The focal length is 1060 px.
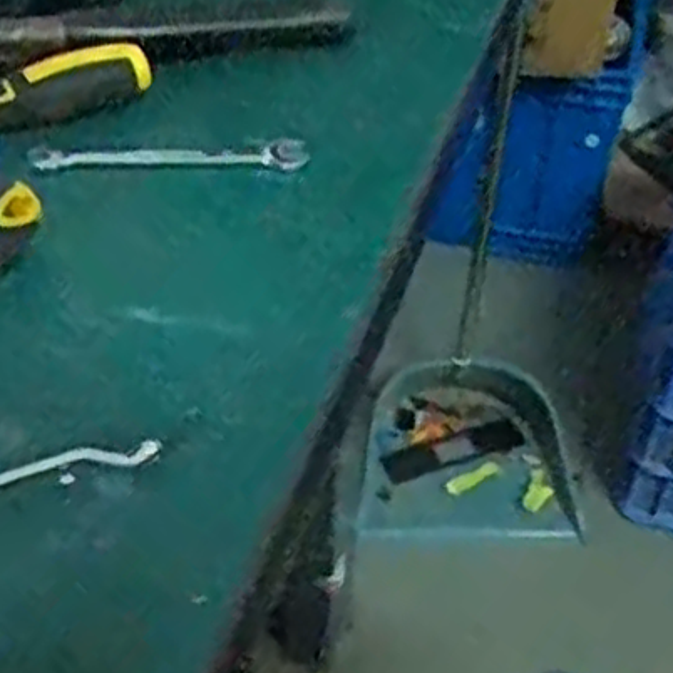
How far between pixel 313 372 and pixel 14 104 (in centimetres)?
20.0

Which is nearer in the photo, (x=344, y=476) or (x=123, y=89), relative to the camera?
(x=123, y=89)

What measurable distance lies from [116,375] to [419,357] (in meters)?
1.059

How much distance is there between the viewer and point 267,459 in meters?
0.356

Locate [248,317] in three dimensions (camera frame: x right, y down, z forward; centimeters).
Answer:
(-3.3, -0.7, 40.2)

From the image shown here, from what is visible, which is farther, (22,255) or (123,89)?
(123,89)

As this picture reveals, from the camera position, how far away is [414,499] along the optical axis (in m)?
1.331

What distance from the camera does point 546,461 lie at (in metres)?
1.382

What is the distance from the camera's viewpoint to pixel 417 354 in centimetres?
142.6

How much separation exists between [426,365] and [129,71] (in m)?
0.982

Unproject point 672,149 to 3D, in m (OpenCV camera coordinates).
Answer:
(0.599, -0.332, 1.871)

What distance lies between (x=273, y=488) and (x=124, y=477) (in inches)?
1.90

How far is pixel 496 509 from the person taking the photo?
1335 mm

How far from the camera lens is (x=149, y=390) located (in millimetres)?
376

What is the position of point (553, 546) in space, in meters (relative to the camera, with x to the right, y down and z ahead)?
(0.279, 0.271, 1.338)

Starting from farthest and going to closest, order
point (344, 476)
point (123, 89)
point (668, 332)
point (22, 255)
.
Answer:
point (344, 476), point (668, 332), point (123, 89), point (22, 255)

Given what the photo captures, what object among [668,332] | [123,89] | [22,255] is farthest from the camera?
[668,332]

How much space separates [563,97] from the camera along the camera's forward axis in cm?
153.7

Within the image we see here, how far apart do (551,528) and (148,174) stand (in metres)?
1.003

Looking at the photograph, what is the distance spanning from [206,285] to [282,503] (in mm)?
106

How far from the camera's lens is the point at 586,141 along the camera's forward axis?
1581 mm

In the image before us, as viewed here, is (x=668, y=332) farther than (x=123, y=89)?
Yes

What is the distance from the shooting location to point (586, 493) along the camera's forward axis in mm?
1351
